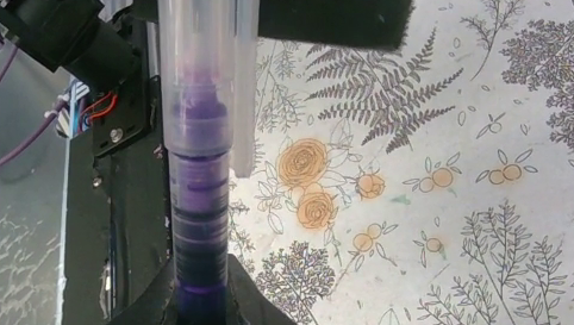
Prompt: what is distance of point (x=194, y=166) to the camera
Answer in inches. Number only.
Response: 3.3

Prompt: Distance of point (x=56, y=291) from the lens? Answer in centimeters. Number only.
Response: 43.5

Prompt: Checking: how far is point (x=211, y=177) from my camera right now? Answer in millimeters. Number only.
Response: 87

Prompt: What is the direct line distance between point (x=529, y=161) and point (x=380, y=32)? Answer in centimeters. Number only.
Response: 23.8

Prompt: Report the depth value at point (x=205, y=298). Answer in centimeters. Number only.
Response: 9.8

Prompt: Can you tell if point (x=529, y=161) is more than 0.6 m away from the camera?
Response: no

